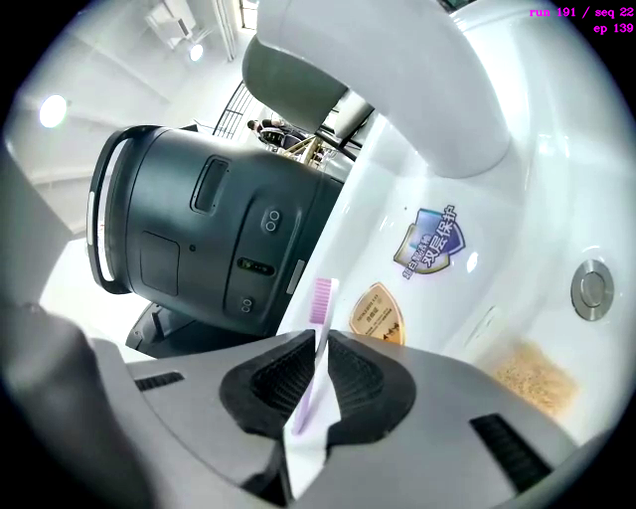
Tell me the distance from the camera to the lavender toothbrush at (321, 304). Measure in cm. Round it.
10 cm.
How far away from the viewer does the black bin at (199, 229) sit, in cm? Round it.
28 cm.
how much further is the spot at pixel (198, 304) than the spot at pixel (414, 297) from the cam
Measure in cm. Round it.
26 cm.
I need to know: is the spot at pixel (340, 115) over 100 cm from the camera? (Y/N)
N.
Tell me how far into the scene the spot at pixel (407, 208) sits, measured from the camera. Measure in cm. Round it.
9 cm.
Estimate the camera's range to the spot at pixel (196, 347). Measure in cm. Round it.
44 cm.
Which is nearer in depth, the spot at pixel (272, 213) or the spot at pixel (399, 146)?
The spot at pixel (399, 146).
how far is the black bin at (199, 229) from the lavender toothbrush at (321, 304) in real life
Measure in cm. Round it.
33 cm.
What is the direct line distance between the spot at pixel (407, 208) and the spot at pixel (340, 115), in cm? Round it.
67 cm.
